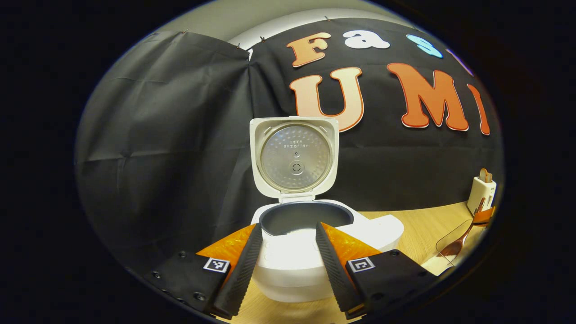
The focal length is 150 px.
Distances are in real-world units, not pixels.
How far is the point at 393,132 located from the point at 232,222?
0.849 m

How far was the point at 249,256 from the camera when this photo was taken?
0.088 metres

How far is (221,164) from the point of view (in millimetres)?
654

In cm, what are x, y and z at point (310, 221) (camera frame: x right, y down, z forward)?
(6.6, 18.9, 39.4)

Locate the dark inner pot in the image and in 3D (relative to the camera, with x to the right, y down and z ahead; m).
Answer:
(306,216), at (0.054, 0.172, 0.399)

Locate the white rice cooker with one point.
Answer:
(292, 265)

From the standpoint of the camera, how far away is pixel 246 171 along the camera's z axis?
2.414 ft

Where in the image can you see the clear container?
(447, 249)

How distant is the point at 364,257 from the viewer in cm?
6.3

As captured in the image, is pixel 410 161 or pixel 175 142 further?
pixel 175 142

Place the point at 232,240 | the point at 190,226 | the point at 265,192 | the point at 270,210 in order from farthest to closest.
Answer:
the point at 190,226 > the point at 265,192 > the point at 270,210 > the point at 232,240

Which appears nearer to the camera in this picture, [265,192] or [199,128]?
[265,192]

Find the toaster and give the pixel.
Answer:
(481, 193)

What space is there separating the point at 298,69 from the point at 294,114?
299 millimetres

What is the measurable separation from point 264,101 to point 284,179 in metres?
0.637

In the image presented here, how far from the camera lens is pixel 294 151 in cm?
39.6

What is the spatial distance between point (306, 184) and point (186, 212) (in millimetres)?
532

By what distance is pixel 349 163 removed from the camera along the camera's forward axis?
53.0 centimetres

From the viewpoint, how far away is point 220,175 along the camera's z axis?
647mm

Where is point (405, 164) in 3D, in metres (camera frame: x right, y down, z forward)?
(0.442, -0.004, 0.412)

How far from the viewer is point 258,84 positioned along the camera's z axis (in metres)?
0.805
